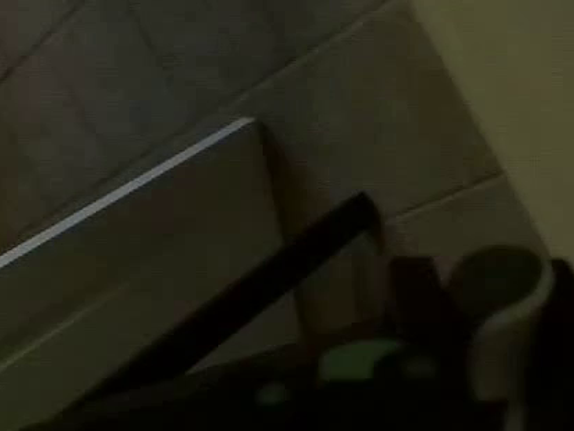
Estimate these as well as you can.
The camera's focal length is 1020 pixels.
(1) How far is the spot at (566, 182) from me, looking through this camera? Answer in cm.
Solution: Approximately 37.2 cm
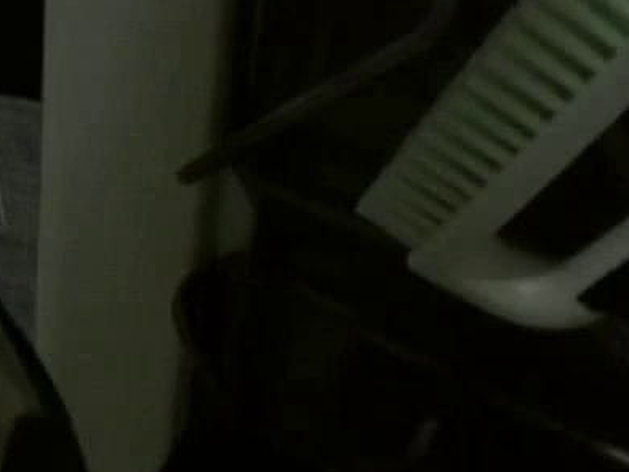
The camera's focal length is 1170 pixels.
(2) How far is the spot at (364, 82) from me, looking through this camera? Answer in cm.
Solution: Approximately 34.4 cm
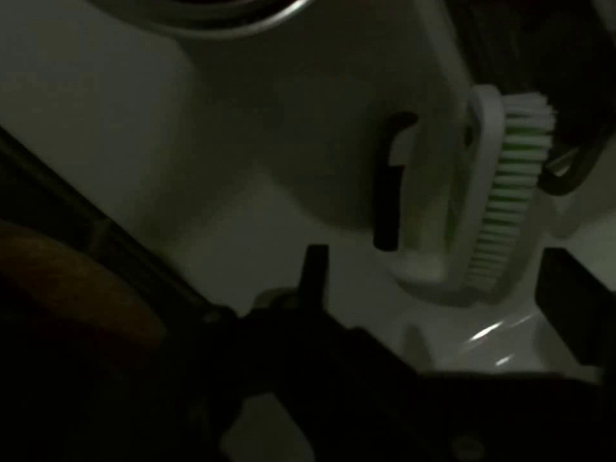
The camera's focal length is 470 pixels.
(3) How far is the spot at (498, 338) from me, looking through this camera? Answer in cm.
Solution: Approximately 30.9 cm
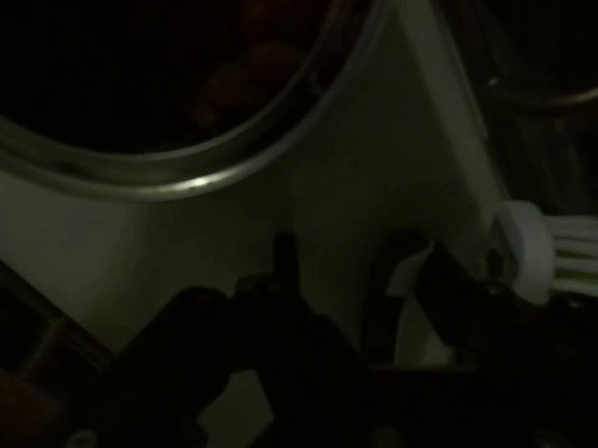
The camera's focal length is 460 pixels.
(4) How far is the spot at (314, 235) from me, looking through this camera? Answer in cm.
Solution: Approximately 17.1 cm
